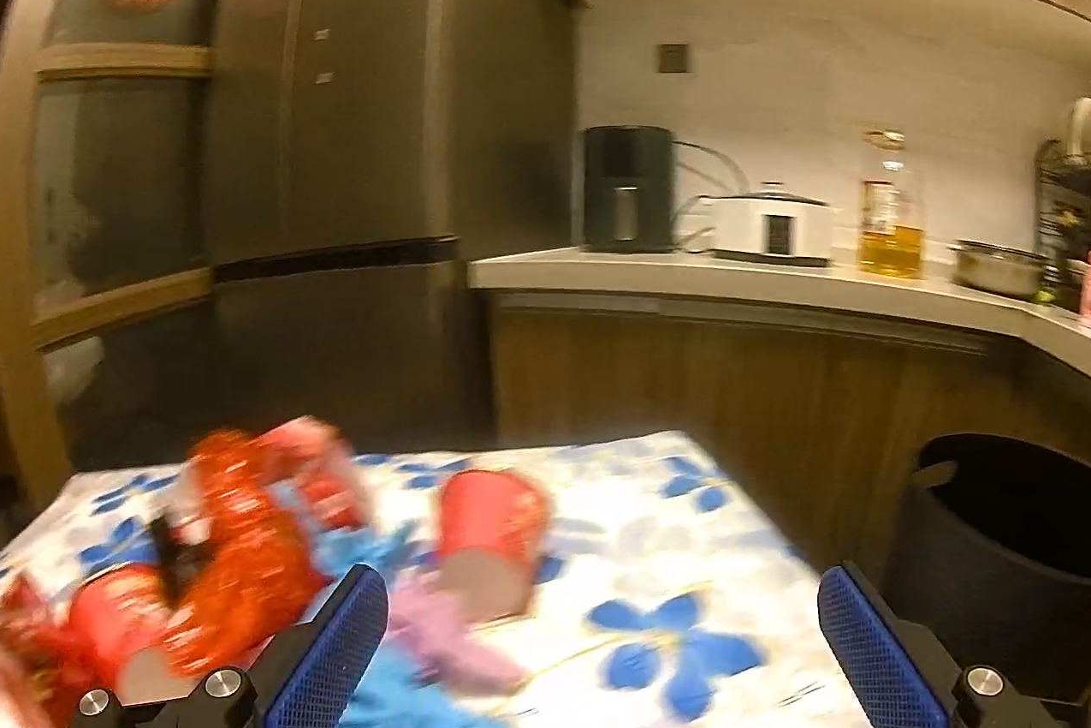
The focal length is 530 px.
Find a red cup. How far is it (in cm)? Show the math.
Pixel: (493, 514)
Edge pixels: (438, 545), (540, 548)
Apparent size = √((540 - 438)² + (548 - 545)²) = 102 px
True size ≈ 5.8 cm
Distance = focal length · true size / apparent size = 530 · 5.8 / 102 = 30.1 cm
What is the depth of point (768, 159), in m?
1.185
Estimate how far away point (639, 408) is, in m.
0.940
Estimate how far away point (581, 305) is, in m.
0.903
